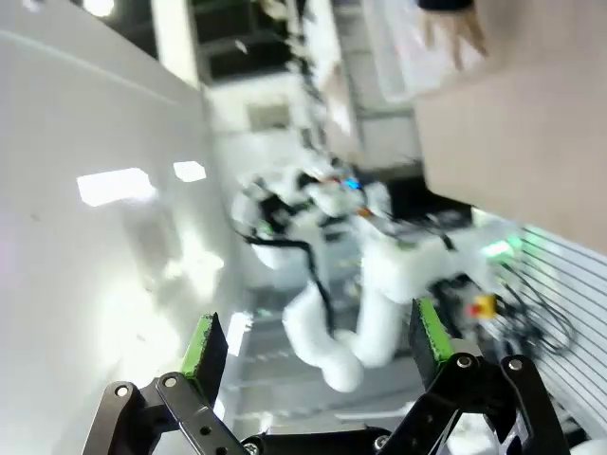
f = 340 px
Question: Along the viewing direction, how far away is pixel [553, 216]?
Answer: roughly 47 centimetres

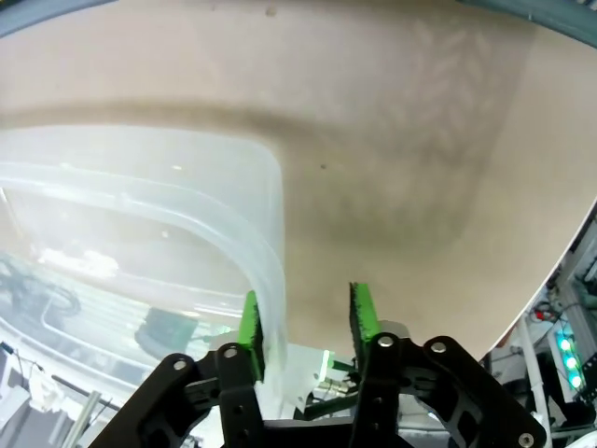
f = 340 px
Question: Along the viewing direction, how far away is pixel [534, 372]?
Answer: roughly 117 centimetres

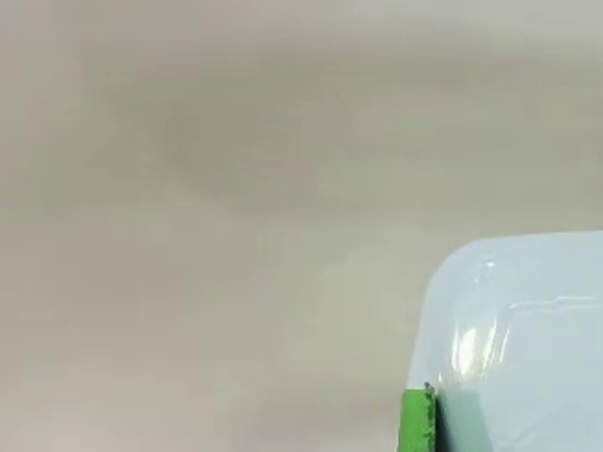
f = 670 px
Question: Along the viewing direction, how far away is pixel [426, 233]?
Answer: roughly 34 centimetres

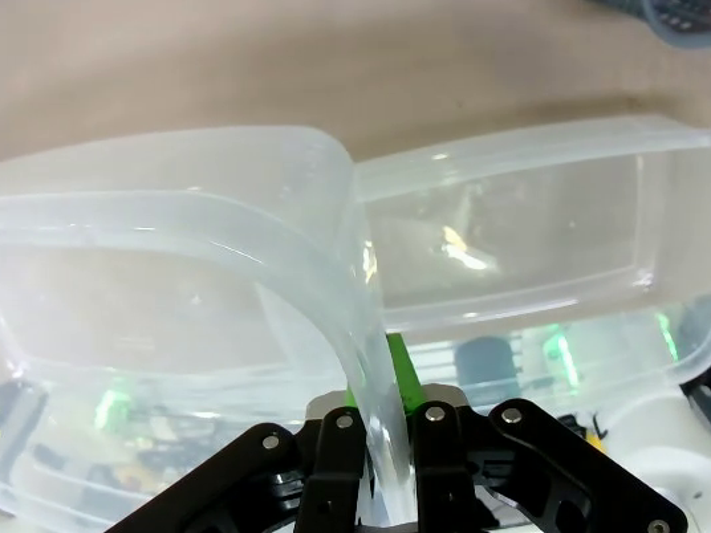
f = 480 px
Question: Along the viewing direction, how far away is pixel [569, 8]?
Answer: roughly 27 centimetres

